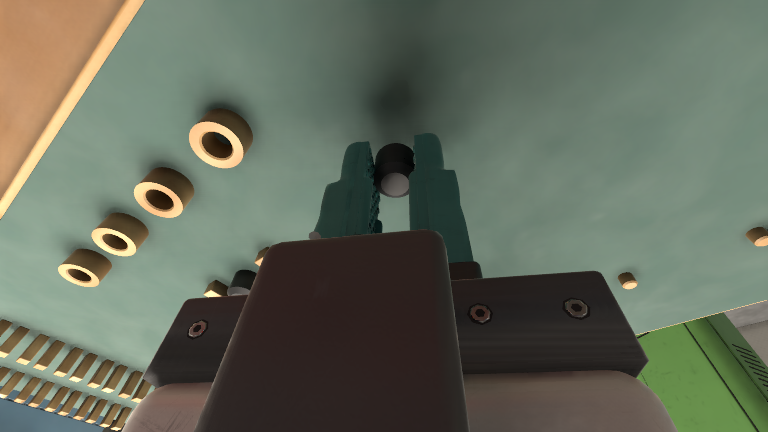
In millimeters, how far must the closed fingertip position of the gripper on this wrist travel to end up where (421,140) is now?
20

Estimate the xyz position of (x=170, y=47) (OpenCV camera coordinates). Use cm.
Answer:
(-9.1, -7.2, 14.5)

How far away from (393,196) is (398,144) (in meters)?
0.02

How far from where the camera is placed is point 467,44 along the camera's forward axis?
14.0 cm

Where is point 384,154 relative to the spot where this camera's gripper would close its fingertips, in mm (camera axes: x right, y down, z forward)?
(-5, -3, -9)

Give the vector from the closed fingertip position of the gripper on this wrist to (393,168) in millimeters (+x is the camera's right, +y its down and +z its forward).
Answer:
(-2, 4, -16)

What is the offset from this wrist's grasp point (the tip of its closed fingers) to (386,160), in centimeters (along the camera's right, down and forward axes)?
(-0.4, 0.1, -1.4)

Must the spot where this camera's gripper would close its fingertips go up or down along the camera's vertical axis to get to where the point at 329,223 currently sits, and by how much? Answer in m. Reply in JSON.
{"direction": "down", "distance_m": 0.026}

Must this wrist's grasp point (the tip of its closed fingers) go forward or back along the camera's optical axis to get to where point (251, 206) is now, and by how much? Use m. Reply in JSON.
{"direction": "forward", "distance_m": 0.047}

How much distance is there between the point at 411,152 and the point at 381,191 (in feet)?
0.07

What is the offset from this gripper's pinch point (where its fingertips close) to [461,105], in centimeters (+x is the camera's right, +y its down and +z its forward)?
(3.0, -2.7, 0.1)

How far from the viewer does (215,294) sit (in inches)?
9.74

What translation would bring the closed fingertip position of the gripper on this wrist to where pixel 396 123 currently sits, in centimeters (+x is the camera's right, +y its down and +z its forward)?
(0.1, -2.1, 0.8)

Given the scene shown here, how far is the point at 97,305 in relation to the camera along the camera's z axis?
0.28m

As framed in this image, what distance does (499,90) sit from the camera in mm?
152

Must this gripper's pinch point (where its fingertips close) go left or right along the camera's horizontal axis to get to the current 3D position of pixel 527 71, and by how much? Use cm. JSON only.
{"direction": "right", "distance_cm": 5.6}

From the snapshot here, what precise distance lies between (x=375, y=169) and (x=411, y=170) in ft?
0.05

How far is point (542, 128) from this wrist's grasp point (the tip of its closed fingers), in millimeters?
73

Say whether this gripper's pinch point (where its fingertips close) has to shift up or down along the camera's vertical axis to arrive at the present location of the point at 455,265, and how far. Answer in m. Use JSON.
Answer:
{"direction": "down", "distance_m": 0.036}

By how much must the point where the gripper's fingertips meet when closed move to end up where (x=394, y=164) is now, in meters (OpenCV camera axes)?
(-0.001, 0.002, -0.016)
